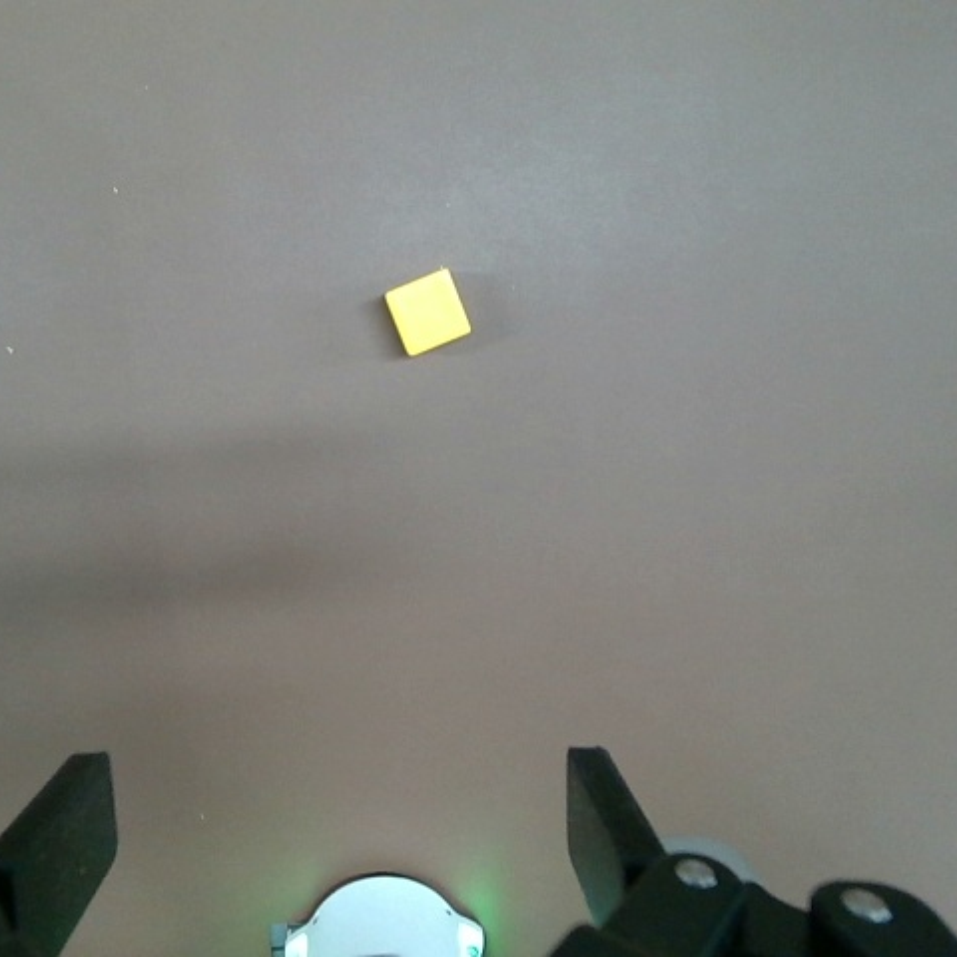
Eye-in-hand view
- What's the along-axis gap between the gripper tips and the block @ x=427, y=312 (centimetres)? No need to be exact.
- 42 centimetres.
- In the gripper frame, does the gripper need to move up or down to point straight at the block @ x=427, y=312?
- Up.
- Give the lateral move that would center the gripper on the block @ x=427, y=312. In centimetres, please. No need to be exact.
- Right by 4 centimetres.
